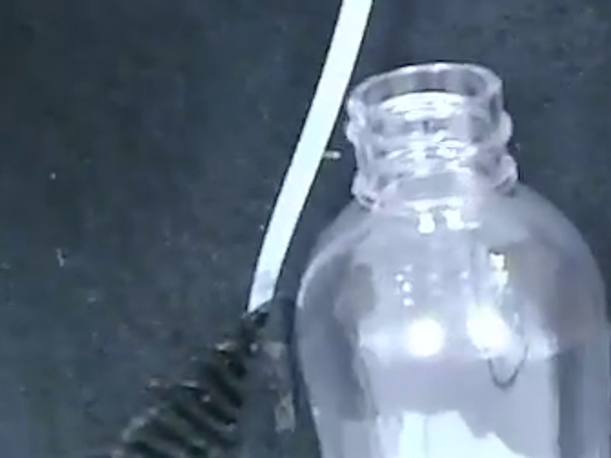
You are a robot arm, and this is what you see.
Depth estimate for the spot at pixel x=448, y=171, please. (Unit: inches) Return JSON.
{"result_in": 4.3}

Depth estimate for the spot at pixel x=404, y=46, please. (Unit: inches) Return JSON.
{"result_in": 4.4}

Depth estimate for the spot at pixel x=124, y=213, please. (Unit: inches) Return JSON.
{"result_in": 5.1}

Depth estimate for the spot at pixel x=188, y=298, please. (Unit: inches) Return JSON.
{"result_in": 5.3}

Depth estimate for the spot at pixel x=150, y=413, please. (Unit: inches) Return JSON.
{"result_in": 4.1}

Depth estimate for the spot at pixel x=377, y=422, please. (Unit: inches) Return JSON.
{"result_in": 4.5}

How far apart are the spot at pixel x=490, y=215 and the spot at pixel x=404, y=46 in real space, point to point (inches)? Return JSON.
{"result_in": 1.0}

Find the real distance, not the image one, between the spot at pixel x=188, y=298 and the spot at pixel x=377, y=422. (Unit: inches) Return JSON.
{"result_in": 1.5}

